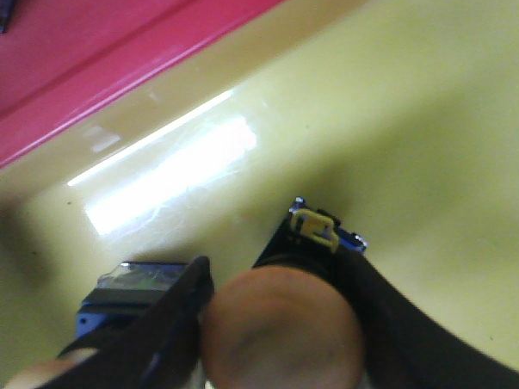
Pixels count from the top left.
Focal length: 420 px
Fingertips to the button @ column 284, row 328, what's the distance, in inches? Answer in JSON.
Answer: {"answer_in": 1.4}
